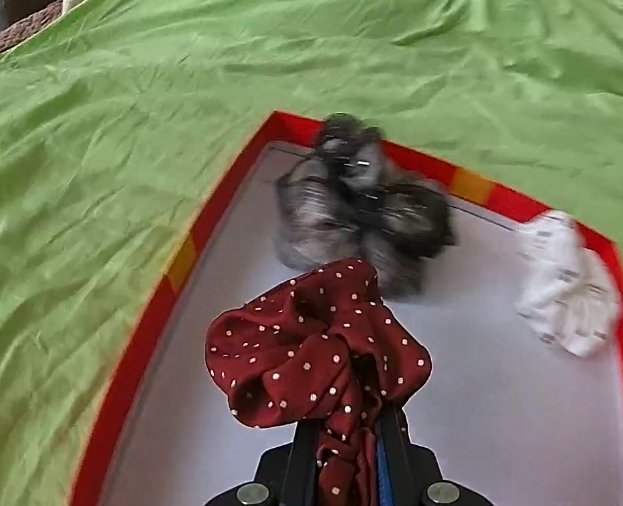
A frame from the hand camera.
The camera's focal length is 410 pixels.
3D distance between the point at (x=497, y=172) and the point at (x=592, y=75): 0.296 m
3D distance between the point at (x=173, y=308) and the point at (x=618, y=301): 0.261 m
3D distance between the point at (x=342, y=42) and the point at (x=590, y=69): 0.328 m
